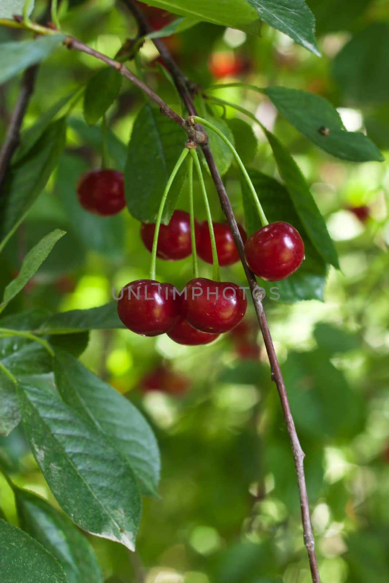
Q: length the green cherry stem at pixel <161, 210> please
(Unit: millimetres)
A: Around 42mm.
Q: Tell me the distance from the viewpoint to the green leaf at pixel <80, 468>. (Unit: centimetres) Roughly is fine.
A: Around 27cm.
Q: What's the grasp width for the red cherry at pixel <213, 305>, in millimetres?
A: Around 19mm.
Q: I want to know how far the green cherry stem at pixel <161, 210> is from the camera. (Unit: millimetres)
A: Around 258mm.
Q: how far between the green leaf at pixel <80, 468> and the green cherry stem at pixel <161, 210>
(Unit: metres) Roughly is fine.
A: Around 0.09m.
